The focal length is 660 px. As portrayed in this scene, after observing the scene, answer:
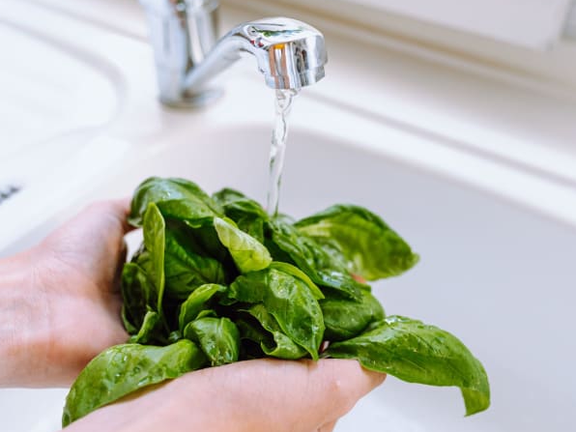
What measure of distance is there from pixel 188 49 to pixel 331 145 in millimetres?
173

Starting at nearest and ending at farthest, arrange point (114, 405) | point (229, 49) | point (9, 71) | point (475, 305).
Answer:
1. point (114, 405)
2. point (229, 49)
3. point (475, 305)
4. point (9, 71)

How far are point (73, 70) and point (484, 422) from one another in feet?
1.97

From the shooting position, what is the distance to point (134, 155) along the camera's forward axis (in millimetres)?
649

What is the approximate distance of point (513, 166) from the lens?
0.63 metres

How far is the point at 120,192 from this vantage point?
638 mm

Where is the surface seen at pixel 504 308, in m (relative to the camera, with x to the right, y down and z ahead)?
(0.21, 0.09, 0.65)

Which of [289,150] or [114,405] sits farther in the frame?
[289,150]

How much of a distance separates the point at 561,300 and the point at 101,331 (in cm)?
42

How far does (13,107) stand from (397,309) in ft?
1.56

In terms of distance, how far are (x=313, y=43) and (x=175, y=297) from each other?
7.9 inches

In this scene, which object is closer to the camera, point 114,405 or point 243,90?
point 114,405

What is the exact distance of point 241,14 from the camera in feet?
2.86

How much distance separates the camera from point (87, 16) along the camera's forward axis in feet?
2.82

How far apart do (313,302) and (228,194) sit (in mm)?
153

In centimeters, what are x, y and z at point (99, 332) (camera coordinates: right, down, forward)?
(-14, 9, 49)

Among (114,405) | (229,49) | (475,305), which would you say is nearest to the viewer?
(114,405)

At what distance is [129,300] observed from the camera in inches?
19.8

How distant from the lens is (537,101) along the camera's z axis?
0.72 meters

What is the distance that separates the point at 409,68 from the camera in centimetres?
77

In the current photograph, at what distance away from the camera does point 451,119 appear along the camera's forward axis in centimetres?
69

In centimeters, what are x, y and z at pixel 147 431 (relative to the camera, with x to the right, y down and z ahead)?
(-8, 12, 36)
